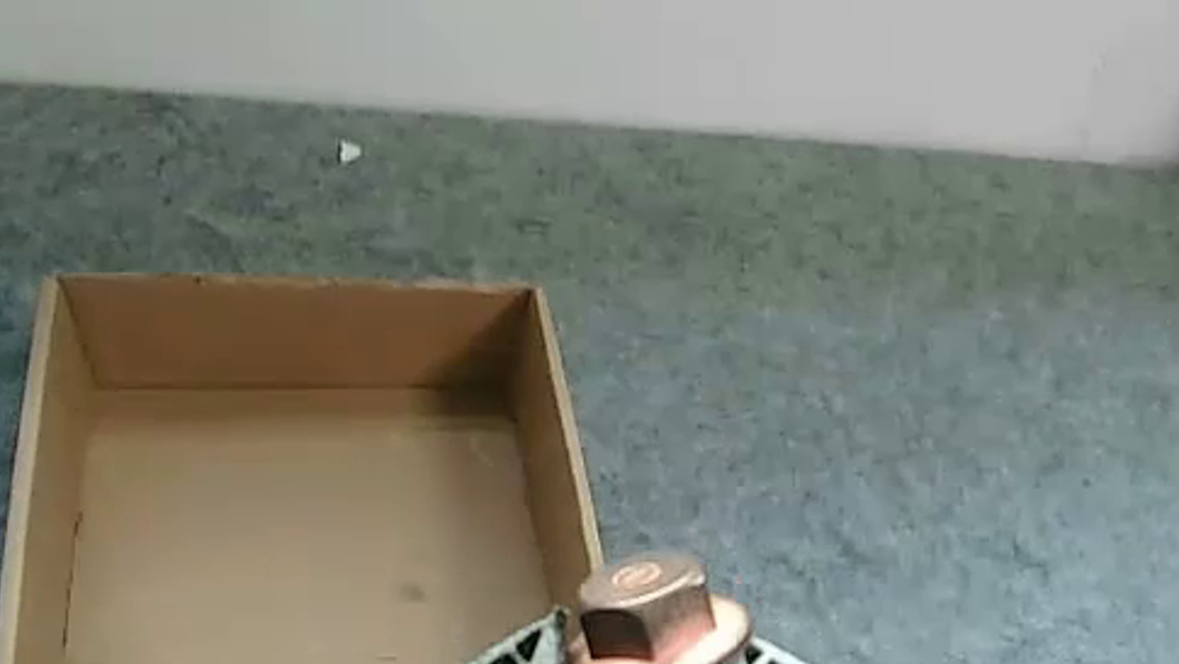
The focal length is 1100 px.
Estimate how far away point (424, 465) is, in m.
0.37
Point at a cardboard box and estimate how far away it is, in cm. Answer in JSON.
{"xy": [300, 492], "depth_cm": 35.5}
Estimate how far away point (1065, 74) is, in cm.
55.6
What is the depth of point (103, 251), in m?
0.40
